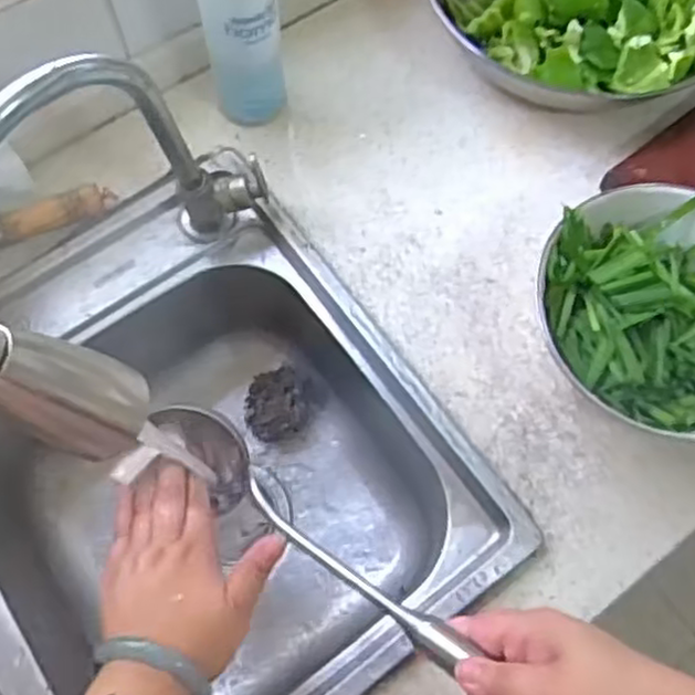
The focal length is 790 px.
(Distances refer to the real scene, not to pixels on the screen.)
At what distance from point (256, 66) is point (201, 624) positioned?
1.418 feet

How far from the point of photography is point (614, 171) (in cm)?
70.7

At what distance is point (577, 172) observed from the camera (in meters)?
0.72

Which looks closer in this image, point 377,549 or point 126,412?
point 126,412

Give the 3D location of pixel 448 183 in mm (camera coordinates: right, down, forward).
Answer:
(91, -148, 707)

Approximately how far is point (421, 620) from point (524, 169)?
1.400 ft

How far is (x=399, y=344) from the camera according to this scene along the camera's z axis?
654mm

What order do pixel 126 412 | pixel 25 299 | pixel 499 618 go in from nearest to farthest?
pixel 126 412 < pixel 499 618 < pixel 25 299

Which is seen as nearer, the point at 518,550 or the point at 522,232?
the point at 518,550

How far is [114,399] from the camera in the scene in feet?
1.29

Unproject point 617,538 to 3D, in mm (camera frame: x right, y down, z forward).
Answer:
(201, 141, 602)

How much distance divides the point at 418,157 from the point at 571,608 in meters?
0.40

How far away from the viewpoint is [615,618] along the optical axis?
1.46m

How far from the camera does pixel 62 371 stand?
36.8cm

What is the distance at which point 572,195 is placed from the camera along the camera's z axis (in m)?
0.71

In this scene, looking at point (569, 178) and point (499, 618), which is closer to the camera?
point (499, 618)

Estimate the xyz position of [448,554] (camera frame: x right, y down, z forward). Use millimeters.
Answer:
(75, 153, 607)

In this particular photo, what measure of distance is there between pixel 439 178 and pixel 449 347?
0.540 ft

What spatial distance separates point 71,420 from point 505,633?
0.845 feet

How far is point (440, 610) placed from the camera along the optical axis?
560 mm

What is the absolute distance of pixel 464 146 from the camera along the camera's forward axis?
72.7 centimetres

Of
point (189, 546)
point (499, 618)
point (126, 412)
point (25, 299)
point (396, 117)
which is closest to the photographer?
point (126, 412)

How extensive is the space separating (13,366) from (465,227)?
437 mm
